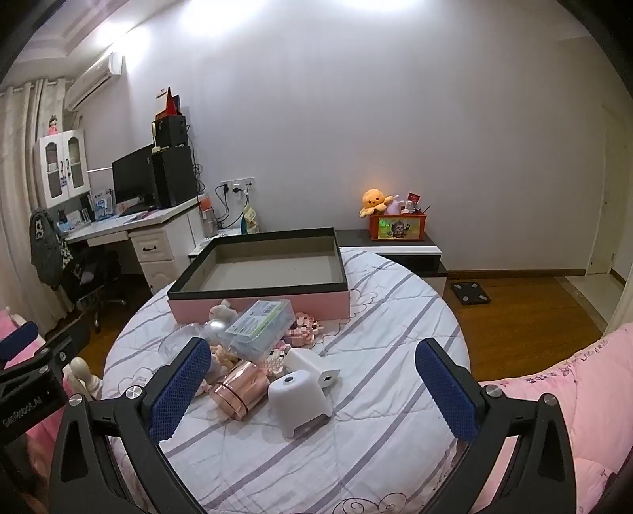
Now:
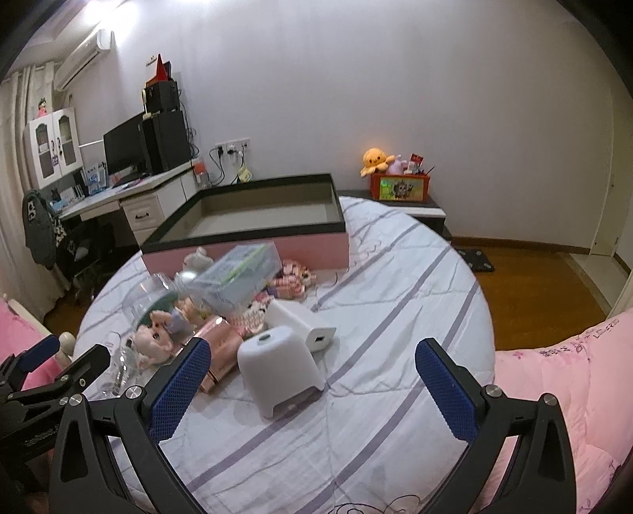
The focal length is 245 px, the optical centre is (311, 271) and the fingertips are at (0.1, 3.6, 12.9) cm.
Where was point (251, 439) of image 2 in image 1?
[277, 453]
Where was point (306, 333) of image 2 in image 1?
[317, 374]
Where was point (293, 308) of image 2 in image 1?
[306, 354]
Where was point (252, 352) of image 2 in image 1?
[279, 390]
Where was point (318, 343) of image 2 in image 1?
[326, 382]
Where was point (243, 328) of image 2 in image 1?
[266, 370]
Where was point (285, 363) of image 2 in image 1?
[303, 398]
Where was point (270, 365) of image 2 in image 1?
[292, 399]
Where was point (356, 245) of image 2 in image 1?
[356, 298]
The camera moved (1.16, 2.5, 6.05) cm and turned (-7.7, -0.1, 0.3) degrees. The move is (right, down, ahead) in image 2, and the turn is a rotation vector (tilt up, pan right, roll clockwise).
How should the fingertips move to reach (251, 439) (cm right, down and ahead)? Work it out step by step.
Match in image 1: (277, 453)
Lens distortion: too large to triangulate
Depth: about 13.7 cm
Right of the camera: about -4.2 cm
Down from the camera: about 11.8 cm
Offset = (right, down, depth) - fingertips = (-4.2, 11.8, 13.7) - (0.1, 3.6, 12.9) = (-4.3, 8.2, 0.8) cm
Between the fingers? no
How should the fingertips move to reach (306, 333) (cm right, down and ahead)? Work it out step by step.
Match in image 1: (317, 374)
Lens distortion: too large to triangulate
Depth: about 18.2 cm
Right of the camera = (x - centre x) * depth / focal length = (306 - 311) * 18.2 / 245 = -0.4 cm
Down from the camera = (y - centre y) * depth / focal length = (333 - 271) * 18.2 / 245 = 4.6 cm
Offset = (right, down, depth) - fingertips = (-0.4, 4.6, 18.2) - (0.1, 3.6, 12.9) = (-0.5, 1.0, 5.3) cm
Between the fingers? no
